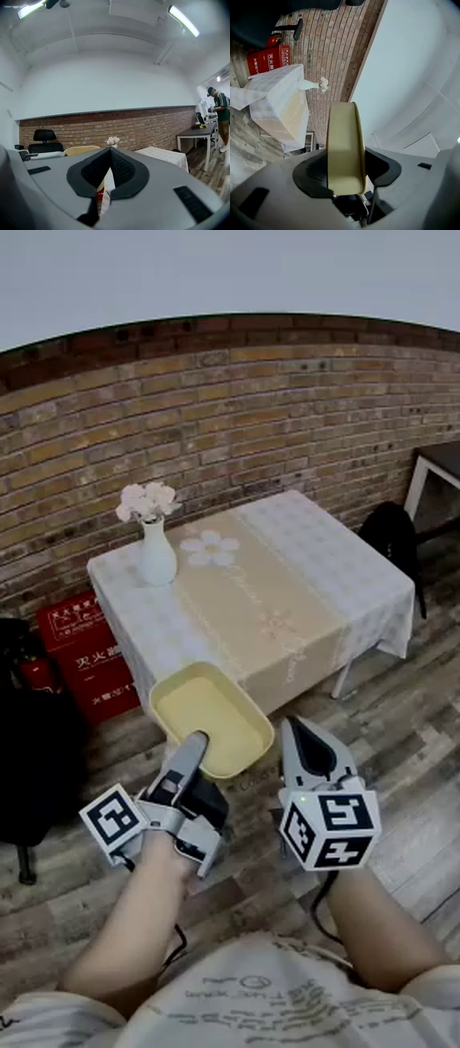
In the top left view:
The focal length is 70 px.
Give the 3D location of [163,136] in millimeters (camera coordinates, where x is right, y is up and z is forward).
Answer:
(1028, -449, 1257)

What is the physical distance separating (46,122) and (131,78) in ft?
6.155

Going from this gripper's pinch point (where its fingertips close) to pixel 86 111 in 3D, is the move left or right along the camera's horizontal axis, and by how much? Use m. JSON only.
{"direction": "left", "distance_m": 0.426}

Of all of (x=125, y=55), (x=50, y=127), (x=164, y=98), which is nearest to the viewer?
(x=50, y=127)

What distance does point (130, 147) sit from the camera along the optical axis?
1096mm

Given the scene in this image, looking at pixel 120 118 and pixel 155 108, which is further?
pixel 155 108

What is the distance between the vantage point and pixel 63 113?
35.69 inches

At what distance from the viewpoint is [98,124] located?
110.5 centimetres

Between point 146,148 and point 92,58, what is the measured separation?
2.170 metres

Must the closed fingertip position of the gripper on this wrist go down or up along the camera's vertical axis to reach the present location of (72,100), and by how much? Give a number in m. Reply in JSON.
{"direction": "up", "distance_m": 0.293}

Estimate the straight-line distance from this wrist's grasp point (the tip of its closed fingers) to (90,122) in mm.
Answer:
1060

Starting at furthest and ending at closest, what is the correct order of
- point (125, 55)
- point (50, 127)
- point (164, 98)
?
1. point (125, 55)
2. point (164, 98)
3. point (50, 127)

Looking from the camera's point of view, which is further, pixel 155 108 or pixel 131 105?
pixel 155 108

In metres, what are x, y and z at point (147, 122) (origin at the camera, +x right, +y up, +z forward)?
(0.626, -0.135, 1.265)

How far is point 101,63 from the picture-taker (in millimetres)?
1266

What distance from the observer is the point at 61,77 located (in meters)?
1.035

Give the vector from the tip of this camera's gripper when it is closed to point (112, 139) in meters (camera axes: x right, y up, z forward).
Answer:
(-0.017, -0.230, 0.652)

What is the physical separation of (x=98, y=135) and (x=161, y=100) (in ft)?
4.686

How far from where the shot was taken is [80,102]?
3.265 ft

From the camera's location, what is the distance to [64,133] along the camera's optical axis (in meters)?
0.967

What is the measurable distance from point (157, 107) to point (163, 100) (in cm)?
20.1

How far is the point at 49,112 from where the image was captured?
0.859 metres

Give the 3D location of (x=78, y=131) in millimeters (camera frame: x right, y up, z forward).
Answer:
(-604, -275, 1020)

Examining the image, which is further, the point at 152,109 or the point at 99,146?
the point at 152,109

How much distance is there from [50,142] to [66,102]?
77.5 centimetres

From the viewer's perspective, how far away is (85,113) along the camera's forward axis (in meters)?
0.999

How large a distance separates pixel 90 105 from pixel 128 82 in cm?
83.0
